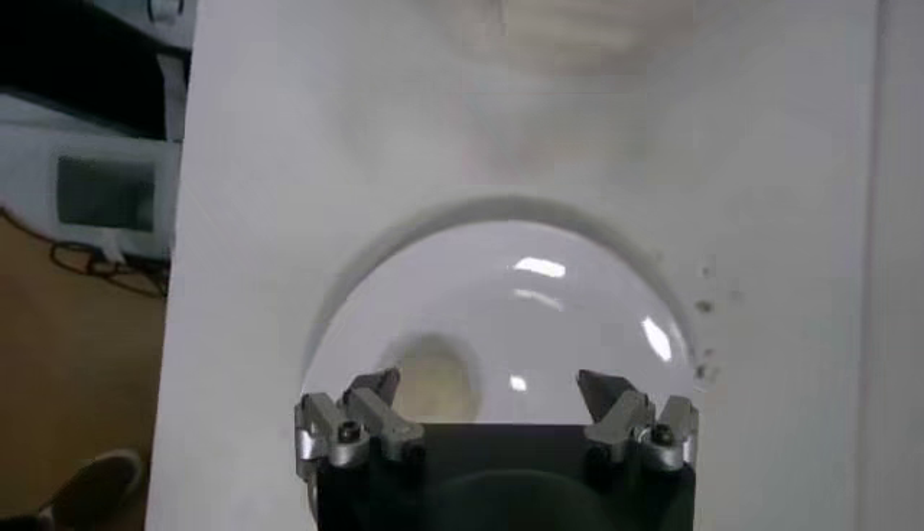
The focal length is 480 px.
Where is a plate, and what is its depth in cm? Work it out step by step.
Pixel: (576, 312)
Edge pixels: (330, 319), (675, 323)
Size in pixels = √((675 − 330)² + (323 − 319)²) = 345 px
Actual size ≈ 26.9 cm
Depth = focal length × actual size / size in pixels = 480 × 26.9 / 345 = 37.4 cm
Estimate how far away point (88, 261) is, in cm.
104.3
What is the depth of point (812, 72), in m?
0.428
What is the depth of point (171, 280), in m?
0.369
